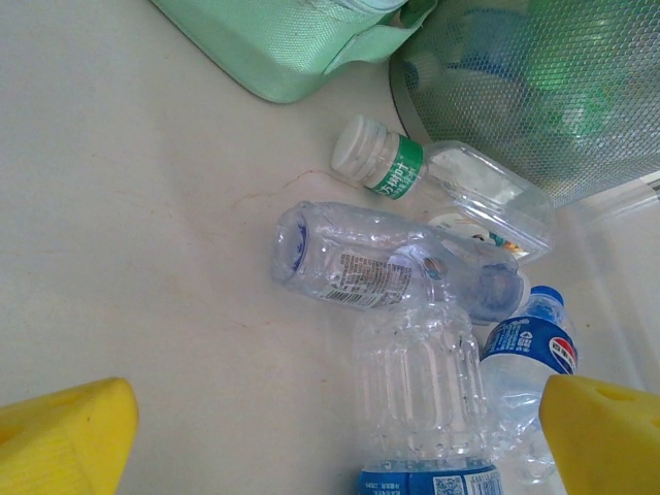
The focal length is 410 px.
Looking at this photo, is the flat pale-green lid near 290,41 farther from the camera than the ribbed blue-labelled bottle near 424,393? Yes
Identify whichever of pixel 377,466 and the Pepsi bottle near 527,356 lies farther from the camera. The Pepsi bottle near 527,356
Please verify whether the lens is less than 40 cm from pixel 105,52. Yes
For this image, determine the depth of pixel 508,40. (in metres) 0.260 m
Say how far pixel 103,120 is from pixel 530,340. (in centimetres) 26.5 cm
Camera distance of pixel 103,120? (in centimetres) 19.5 cm
